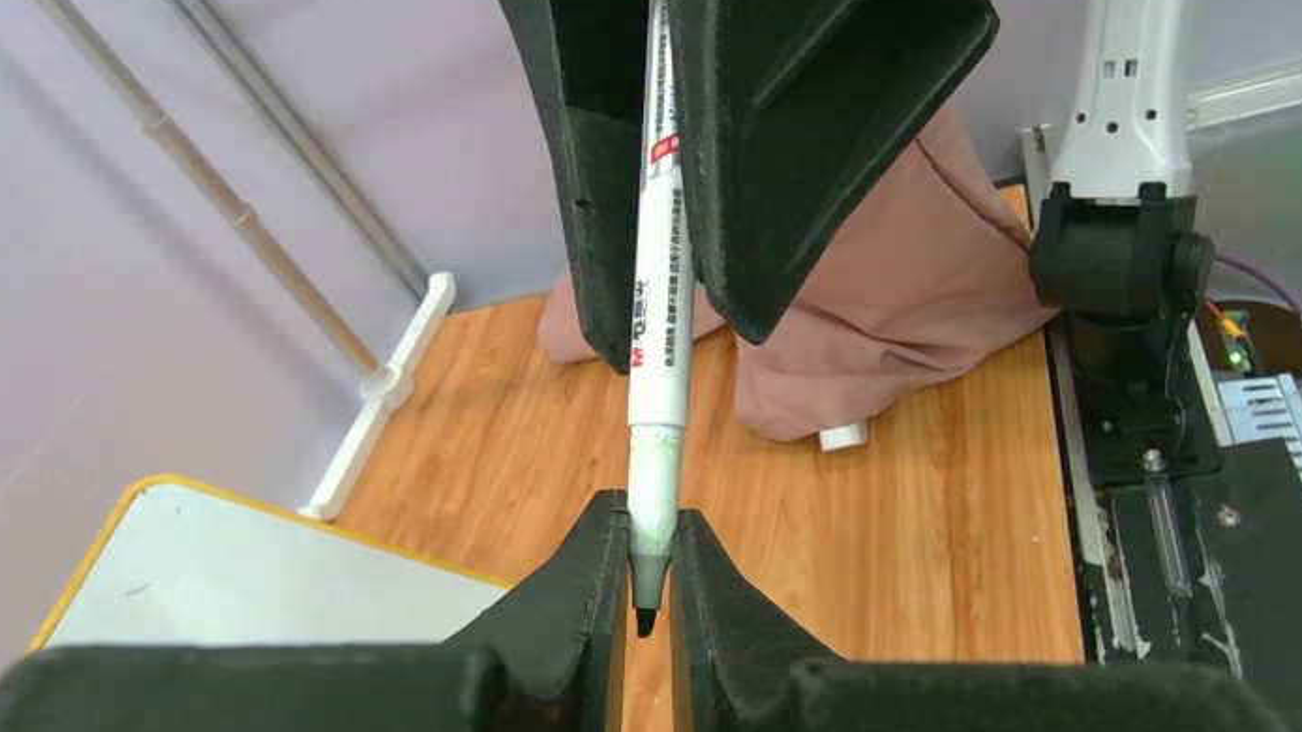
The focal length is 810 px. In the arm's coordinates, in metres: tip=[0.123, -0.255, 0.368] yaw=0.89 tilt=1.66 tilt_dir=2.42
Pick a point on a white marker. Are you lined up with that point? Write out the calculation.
White marker: pixel (665, 273)
Going straight down, the gripper lands: below the picture
Gap right in the picture ≈ 0.021 m
Gap up in the picture ≈ 0.017 m
Picture right, in the arm's axes = (cos(yaw), sin(yaw)) = (cos(0.89), sin(0.89)) = (0.629, 0.777)
Picture up, in the arm's axes = (-sin(yaw), cos(yaw)) = (-0.777, 0.629)
Move = gap right · picture right + gap up · picture up = 0.021 · (0.629, 0.777) + 0.017 · (-0.777, 0.629) = (0.000, 0.027) m
New position = tip + move = (0.123, -0.255) + (0.000, 0.027) = (0.123, -0.228) m
Distance to move = √(0.000² + 0.027²) = 0.027 m
Lined up (within 0.02 m)? 0.027 ≥ 0.02, so no
